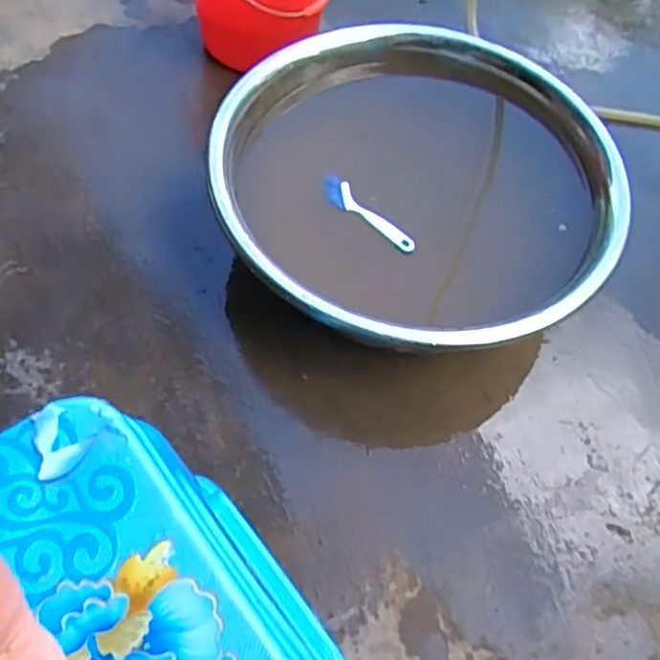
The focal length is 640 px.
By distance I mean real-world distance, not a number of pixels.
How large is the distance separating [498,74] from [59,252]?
2.529 feet

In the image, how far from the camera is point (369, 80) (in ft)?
3.588

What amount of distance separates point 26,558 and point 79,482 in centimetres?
5.1

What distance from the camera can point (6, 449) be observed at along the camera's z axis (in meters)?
0.410

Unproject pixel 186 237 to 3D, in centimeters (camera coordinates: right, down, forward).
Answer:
(-24.0, -15.4, 107.3)

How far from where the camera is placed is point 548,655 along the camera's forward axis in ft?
2.662

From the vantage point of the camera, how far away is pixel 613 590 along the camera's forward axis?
0.855m

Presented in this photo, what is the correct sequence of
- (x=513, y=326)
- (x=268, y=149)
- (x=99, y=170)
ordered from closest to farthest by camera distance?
(x=513, y=326), (x=268, y=149), (x=99, y=170)

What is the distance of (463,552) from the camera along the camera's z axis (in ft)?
2.857

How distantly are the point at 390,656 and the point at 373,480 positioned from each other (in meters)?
0.223

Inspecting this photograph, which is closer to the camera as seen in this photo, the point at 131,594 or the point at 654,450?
the point at 131,594

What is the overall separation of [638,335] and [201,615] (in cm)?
90.3

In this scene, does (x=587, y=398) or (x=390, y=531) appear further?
(x=587, y=398)

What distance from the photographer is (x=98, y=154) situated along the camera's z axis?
3.916 ft

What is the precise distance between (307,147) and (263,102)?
97 mm

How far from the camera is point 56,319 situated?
0.998 m

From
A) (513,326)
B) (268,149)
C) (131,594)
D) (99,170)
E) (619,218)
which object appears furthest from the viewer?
(99,170)

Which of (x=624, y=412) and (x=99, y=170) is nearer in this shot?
(x=624, y=412)

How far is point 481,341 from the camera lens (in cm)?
80.8

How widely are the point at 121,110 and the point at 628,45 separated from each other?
120.0cm

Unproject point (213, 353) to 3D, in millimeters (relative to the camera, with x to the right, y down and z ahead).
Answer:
(-177, 36, 982)

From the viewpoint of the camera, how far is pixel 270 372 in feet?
3.191

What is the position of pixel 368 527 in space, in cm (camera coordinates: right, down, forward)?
(5.3, 27.0, 87.9)
